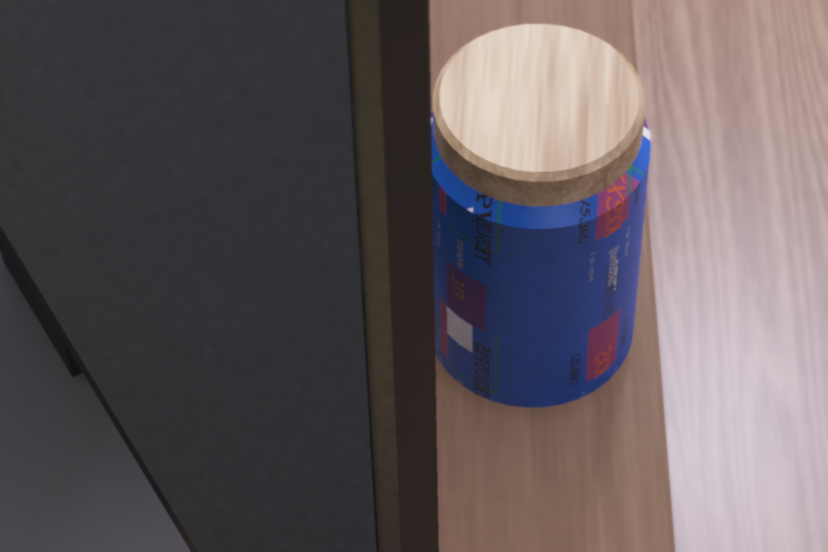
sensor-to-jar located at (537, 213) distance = 68 cm
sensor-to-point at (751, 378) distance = 156 cm
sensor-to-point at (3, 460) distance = 73 cm
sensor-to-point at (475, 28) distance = 86 cm
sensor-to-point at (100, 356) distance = 63 cm
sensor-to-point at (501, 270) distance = 69 cm
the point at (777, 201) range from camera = 165 cm
